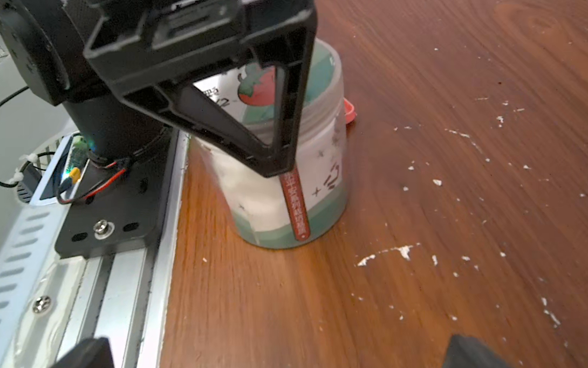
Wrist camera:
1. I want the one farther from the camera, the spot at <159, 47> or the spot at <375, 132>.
The spot at <375, 132>.
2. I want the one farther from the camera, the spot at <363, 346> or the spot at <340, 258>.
The spot at <340, 258>.
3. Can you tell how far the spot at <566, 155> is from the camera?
Around 243 mm.
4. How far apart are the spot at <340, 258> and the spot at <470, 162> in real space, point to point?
Around 110 mm.
